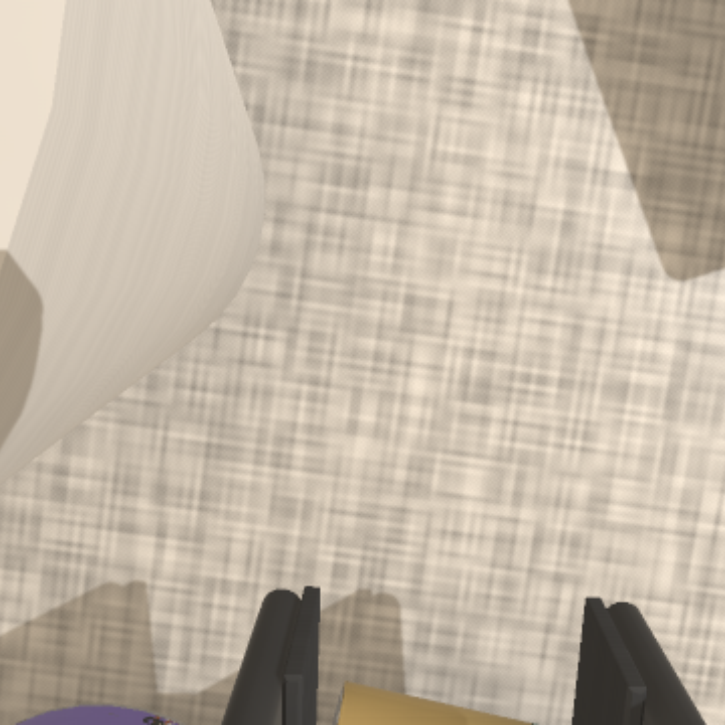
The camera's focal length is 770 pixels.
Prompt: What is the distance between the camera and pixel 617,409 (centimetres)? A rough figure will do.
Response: 14

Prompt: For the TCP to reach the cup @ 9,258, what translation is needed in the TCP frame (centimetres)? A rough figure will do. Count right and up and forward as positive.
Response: [-2, 6, -7]

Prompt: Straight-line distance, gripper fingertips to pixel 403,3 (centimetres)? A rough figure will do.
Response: 11

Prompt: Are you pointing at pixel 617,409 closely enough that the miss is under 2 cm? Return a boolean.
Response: false

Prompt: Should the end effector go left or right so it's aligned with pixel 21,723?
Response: left

